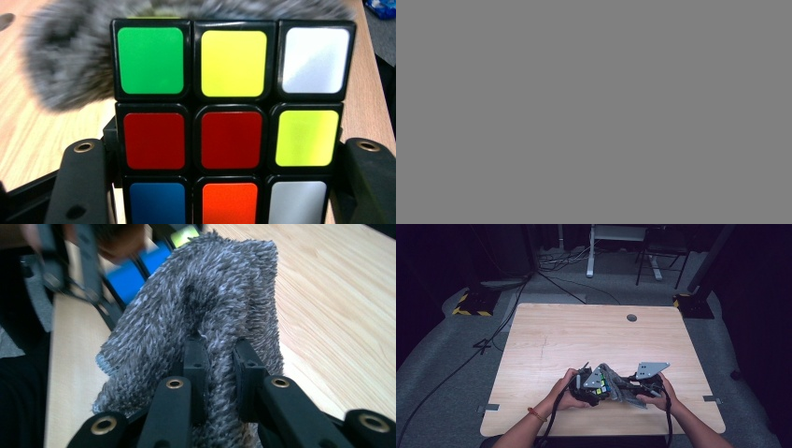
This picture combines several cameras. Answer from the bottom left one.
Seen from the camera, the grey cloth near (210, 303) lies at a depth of 3.7 in.
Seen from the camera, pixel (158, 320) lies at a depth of 3.6 in.
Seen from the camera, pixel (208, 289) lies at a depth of 3.7 in.
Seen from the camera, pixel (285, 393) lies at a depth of 2.5 in.
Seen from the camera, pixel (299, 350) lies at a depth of 9.0 in.
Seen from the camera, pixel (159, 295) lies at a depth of 3.7 in.
